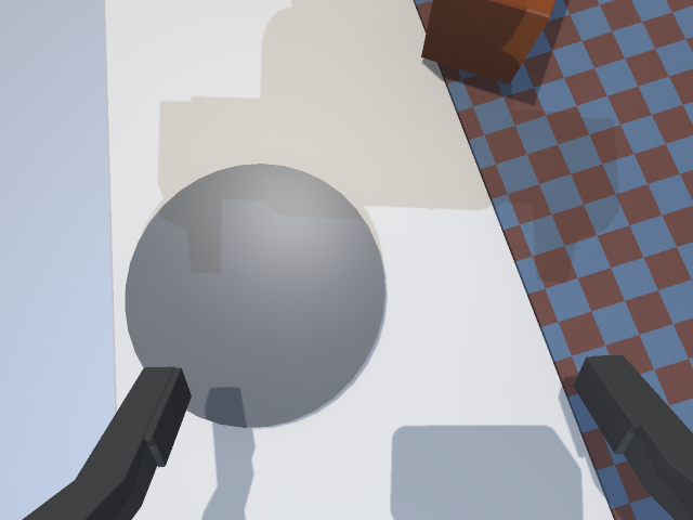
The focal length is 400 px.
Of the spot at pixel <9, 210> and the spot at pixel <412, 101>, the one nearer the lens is the spot at pixel <412, 101>.
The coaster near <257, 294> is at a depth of 141 mm.
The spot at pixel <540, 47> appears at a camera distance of 152 mm.
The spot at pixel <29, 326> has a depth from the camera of 767 mm.
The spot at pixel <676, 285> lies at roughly 136 mm from the camera.
